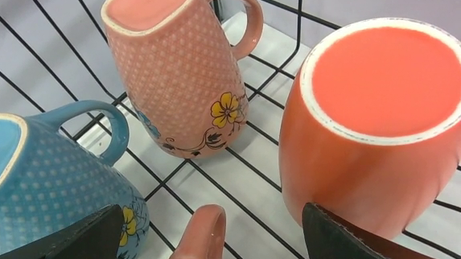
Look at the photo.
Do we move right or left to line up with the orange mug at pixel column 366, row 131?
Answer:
Right
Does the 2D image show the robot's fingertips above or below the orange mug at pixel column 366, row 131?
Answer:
Below
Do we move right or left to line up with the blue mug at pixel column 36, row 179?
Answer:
Left
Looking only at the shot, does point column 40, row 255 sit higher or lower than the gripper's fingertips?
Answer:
Lower
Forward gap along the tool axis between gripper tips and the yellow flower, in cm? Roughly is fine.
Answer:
8 centimeters
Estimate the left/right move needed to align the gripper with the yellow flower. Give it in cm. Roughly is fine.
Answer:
1 centimeter right
